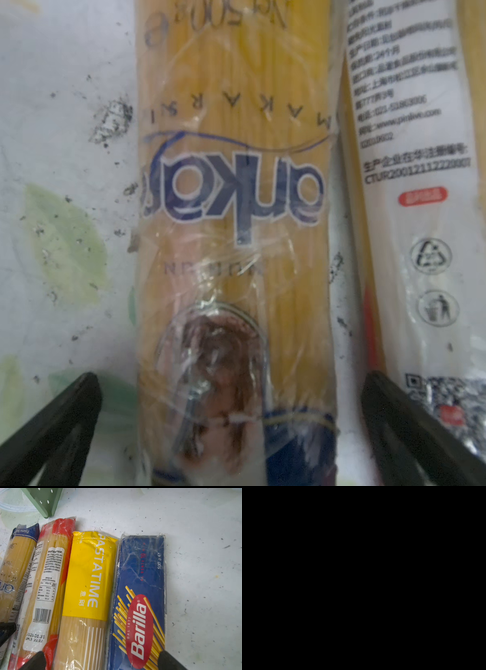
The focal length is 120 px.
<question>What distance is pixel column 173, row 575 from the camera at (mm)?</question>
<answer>About 213 millimeters.</answer>
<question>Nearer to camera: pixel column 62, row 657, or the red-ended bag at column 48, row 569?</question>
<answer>Pixel column 62, row 657.</answer>
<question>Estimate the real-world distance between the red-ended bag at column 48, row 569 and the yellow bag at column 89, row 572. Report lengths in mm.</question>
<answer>About 73 millimeters.</answer>
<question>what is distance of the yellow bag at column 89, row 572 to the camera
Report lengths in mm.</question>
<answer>About 189 millimeters.</answer>
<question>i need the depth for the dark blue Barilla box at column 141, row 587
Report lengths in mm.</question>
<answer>About 166 millimeters.</answer>
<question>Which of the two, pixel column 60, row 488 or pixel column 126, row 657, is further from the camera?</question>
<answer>Pixel column 60, row 488.</answer>
